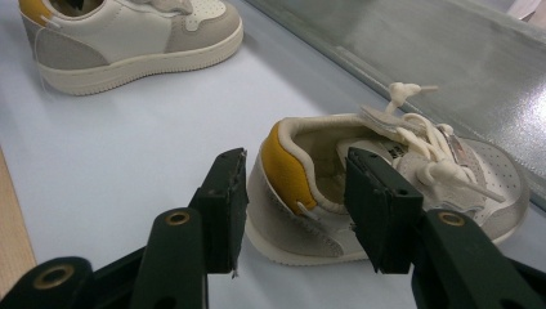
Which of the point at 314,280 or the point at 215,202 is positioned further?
the point at 314,280

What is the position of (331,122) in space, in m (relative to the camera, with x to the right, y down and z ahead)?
(0.026, -0.014, 0.122)

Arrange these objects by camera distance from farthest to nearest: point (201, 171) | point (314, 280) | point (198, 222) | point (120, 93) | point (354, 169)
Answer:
point (120, 93)
point (201, 171)
point (314, 280)
point (354, 169)
point (198, 222)

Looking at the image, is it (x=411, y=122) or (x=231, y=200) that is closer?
(x=231, y=200)

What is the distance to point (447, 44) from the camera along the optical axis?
0.300 meters

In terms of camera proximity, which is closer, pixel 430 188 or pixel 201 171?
pixel 430 188

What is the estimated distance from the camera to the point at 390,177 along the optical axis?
0.078 m

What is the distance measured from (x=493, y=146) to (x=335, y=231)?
129 millimetres

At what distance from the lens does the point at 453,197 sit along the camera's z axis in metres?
0.111

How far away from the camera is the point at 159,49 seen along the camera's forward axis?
0.696 feet

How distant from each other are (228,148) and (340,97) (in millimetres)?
107

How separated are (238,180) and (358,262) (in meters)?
0.102

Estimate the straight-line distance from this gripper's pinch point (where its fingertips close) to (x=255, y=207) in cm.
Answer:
2.3

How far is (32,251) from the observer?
0.142 metres

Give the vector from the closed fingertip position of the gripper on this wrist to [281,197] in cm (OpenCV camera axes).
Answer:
(-0.5, 1.1, 0.2)

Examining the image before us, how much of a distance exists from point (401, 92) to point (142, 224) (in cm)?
15.1

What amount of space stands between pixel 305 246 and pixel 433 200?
5.6cm

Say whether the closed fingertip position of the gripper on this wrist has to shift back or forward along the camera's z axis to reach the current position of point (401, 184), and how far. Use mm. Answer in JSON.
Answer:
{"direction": "back", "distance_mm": 38}

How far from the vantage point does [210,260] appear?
0.073 meters

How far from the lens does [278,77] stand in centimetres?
24.4

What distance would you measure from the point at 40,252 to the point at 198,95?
0.139 m

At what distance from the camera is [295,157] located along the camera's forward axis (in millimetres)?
94

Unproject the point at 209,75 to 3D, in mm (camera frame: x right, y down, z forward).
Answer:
(-54, -67, 238)

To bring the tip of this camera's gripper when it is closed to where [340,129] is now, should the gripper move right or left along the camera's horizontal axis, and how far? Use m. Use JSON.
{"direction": "right", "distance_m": 0.022}

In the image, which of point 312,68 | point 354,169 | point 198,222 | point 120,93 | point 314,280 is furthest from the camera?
point 312,68

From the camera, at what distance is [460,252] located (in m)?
0.056

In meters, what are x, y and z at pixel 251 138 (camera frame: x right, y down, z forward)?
(-0.015, -0.011, 0.199)
